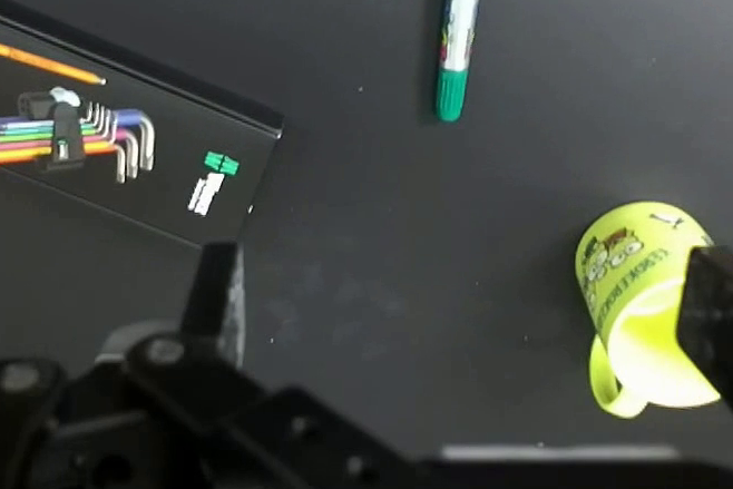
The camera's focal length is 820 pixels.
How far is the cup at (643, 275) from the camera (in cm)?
50.1
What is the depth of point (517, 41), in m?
0.489
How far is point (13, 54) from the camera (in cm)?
48.5
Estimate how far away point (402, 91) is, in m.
0.507
